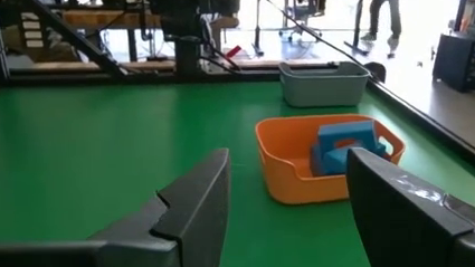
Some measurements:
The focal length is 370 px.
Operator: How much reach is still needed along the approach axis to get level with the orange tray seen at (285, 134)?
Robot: Approximately 30.3 cm
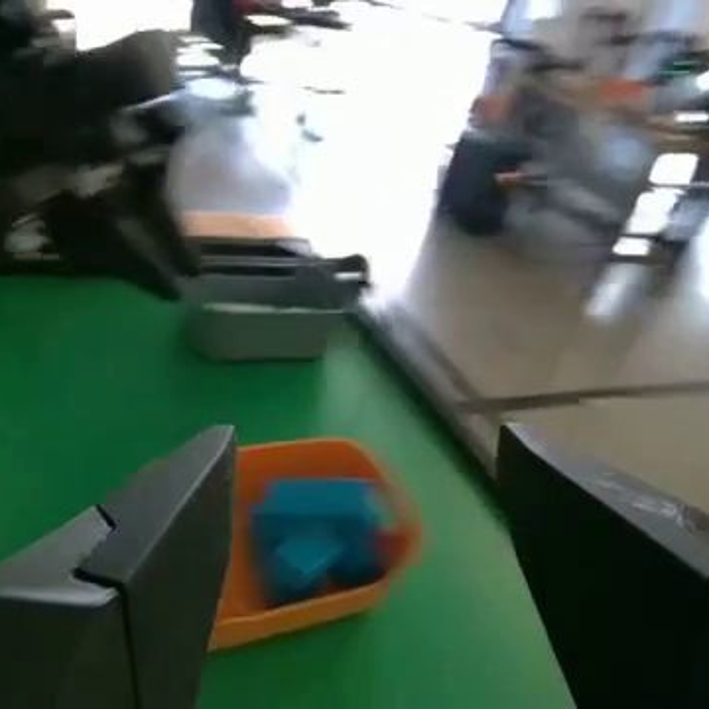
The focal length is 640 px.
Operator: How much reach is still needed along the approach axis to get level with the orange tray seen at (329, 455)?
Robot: Approximately 27.6 cm
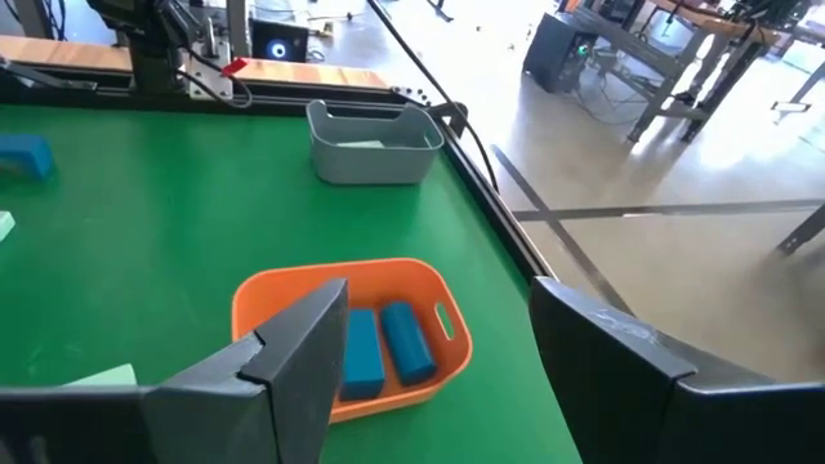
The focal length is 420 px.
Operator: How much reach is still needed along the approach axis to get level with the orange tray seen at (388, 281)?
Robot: Approximately 20.7 cm
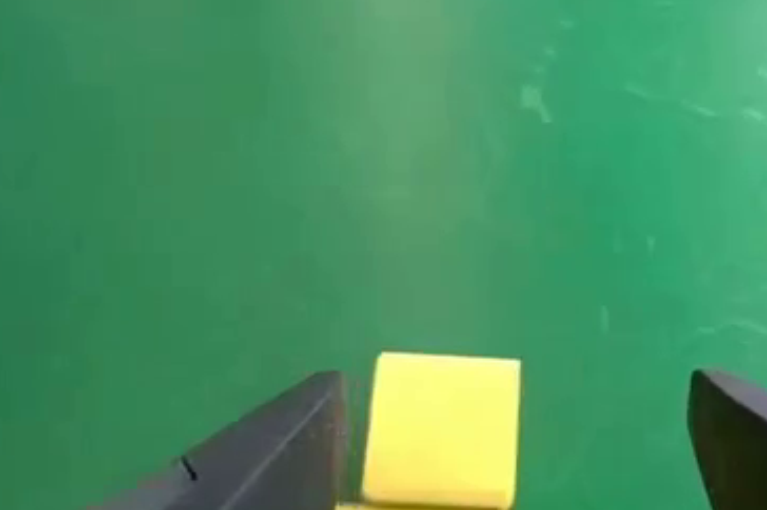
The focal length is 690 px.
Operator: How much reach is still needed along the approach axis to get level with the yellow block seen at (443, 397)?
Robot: Approximately 2.4 cm
